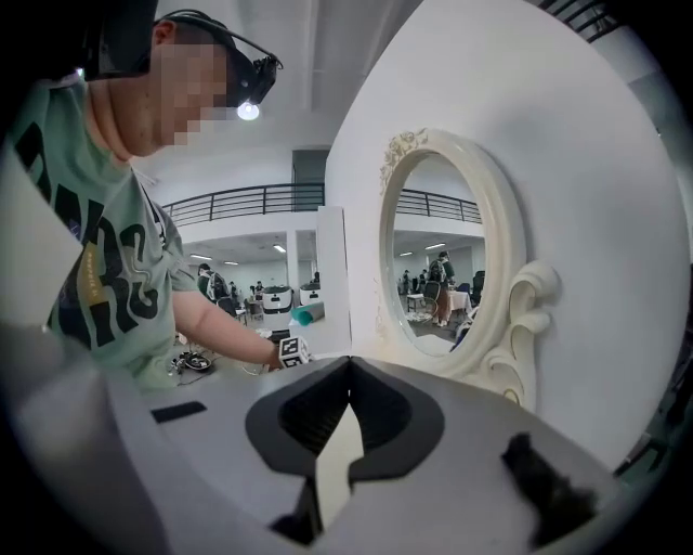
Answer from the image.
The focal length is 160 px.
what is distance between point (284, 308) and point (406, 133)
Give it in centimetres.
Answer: about 323.5 cm
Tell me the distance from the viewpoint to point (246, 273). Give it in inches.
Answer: about 180.0 in
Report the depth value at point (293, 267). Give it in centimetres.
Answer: about 380.3 cm
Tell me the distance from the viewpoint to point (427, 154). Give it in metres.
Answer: about 0.345 m
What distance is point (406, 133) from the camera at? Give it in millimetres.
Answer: about 365 mm
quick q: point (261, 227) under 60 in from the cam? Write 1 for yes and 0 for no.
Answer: 0
